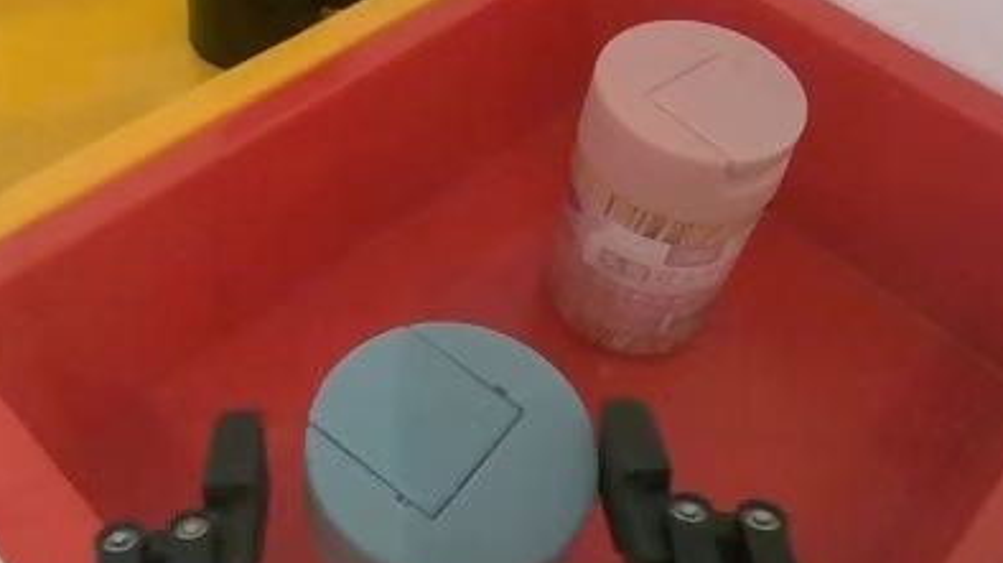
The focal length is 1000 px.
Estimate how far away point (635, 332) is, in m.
0.265
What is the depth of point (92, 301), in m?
0.221
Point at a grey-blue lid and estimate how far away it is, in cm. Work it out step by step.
Location: (449, 441)
Edge pixels: (306, 456), (594, 456)
Apparent span = 594 − 306 = 288 px
Real span ≈ 4.9 cm
Distance from the camera = focal length × real span ÷ apparent span = 1000 × 4.9 ÷ 288 = 17.0 cm
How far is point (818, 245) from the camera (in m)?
0.300
